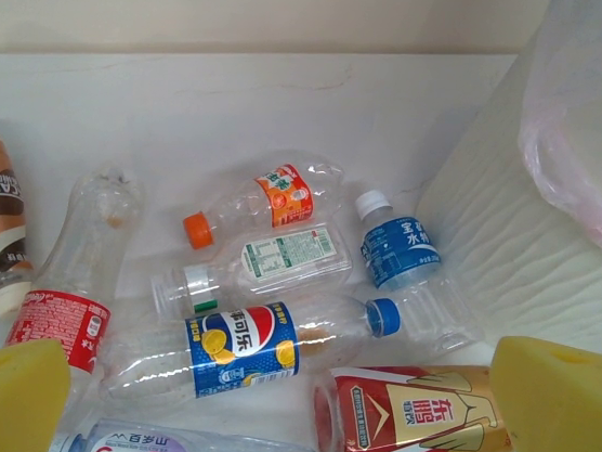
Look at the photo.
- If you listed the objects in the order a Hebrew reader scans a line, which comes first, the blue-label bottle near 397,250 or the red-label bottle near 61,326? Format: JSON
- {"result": "the blue-label bottle"}
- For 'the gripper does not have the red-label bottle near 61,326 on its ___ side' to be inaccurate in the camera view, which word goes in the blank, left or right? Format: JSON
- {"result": "left"}
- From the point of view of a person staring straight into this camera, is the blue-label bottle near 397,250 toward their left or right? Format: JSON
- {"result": "left"}
